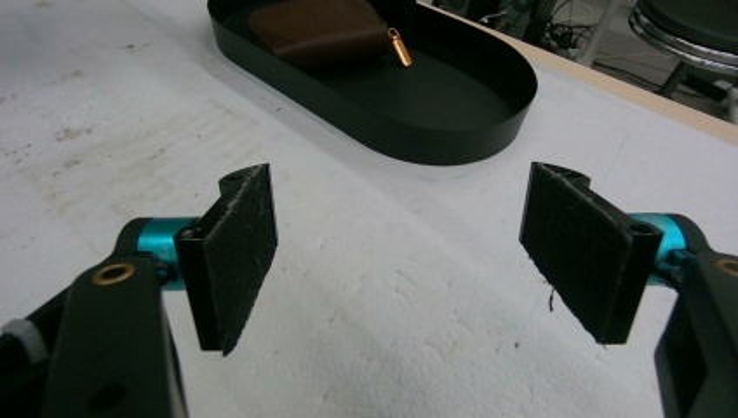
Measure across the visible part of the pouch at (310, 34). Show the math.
True size ≈ 10.6 cm
Edge pixels: (256, 34), (389, 34)
Size in pixels = 389 − 256 = 133 px
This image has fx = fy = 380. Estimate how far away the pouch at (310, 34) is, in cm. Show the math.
Depth = focal length × true size ÷ size in pixels = 380 × 10.6 ÷ 133 = 30.3 cm
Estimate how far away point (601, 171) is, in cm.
25.8
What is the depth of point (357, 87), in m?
0.303
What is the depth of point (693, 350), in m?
0.063
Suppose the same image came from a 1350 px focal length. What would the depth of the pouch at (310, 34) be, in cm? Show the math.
Depth = focal length × true size ÷ size in pixels = 1350 × 10.6 ÷ 133 = 107.6 cm
